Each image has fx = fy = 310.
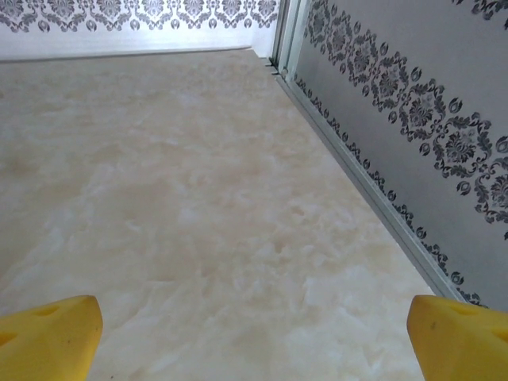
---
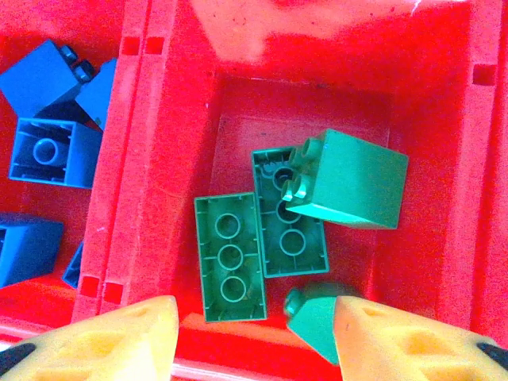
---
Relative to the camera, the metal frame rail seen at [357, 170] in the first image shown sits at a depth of 42.4 cm.
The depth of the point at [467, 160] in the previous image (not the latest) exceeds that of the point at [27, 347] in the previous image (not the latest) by 23.1 cm.
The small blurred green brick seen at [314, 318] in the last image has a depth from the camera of 14.2 cm.
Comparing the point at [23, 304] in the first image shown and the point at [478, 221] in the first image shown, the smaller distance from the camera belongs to the point at [23, 304] in the first image shown.
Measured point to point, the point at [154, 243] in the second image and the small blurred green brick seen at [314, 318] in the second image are 7.9 cm apart.
